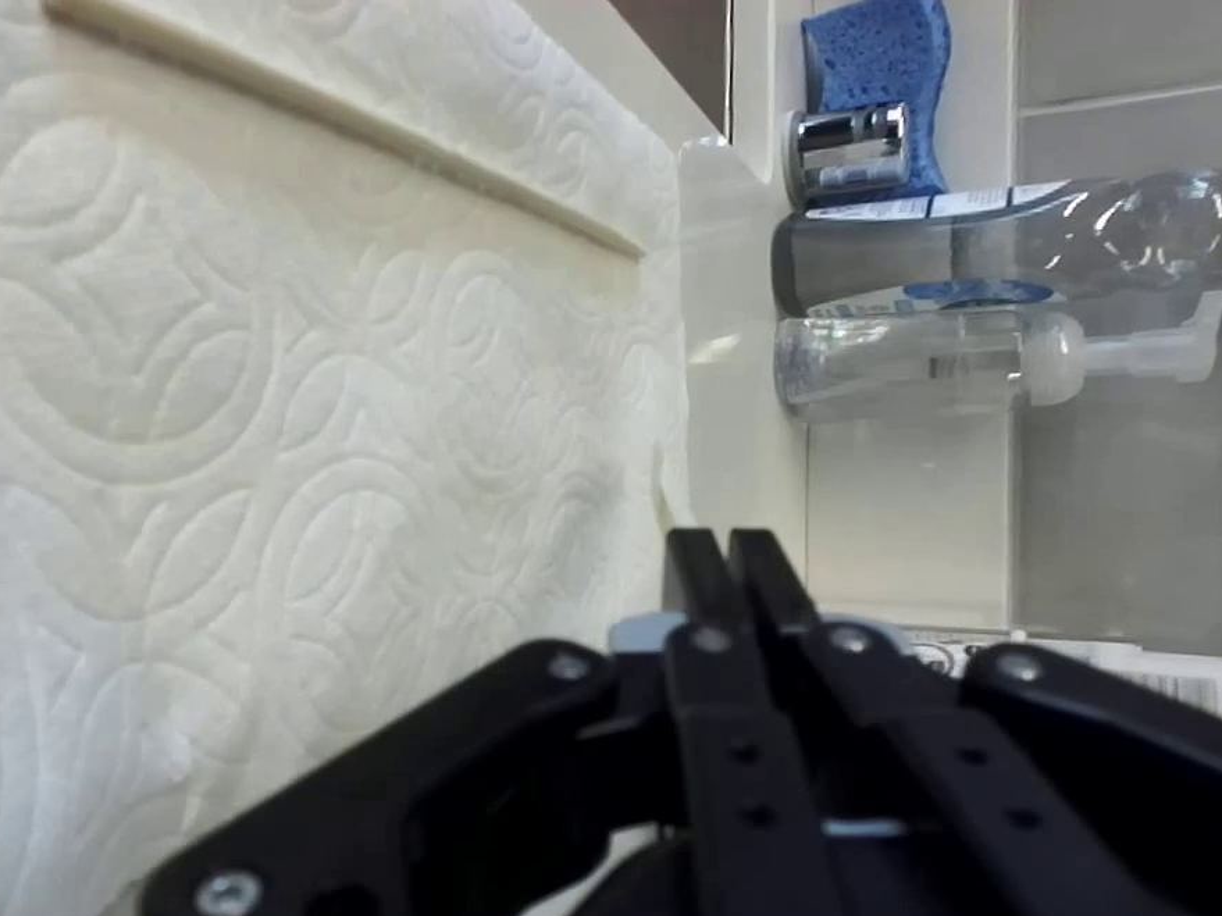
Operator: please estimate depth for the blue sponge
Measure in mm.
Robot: 527
